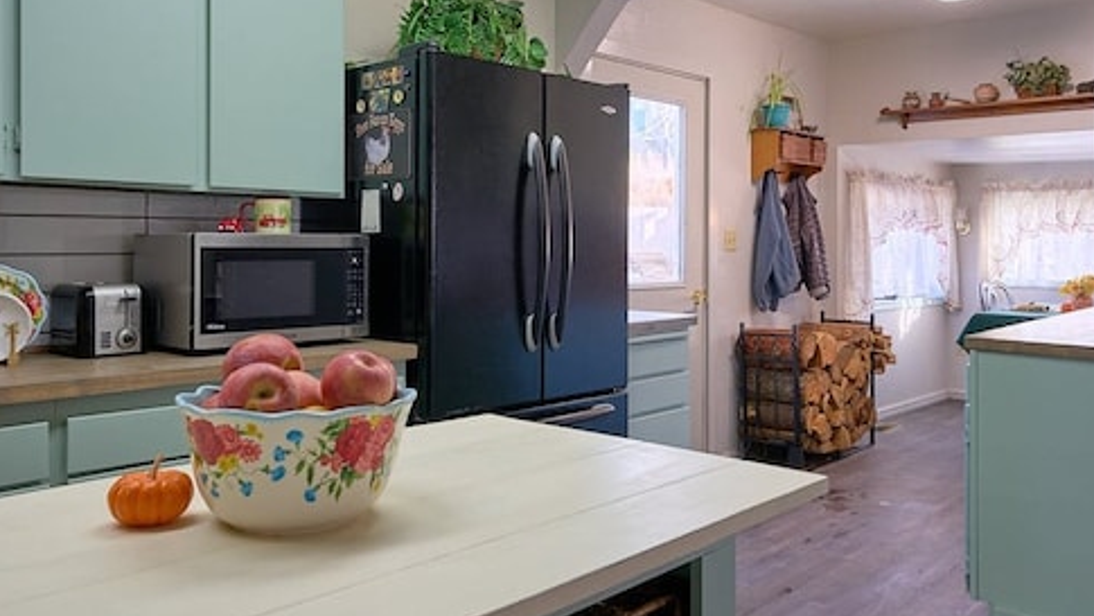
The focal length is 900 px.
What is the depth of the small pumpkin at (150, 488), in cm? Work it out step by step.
Endpoints: (106, 493), (194, 493)
True size ≈ 10.2 cm
Size in the image = 194 − 106 = 88 px
Depth = focal length × true size ÷ size in the image = 900 × 10.2 ÷ 88 = 104.3 cm
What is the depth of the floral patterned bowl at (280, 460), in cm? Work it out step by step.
Endpoints: (175, 401), (415, 401)
True size ≈ 26.0 cm
Size in the image = 415 − 175 = 240 px
Depth = focal length × true size ÷ size in the image = 900 × 26.0 ÷ 240 = 97.5 cm
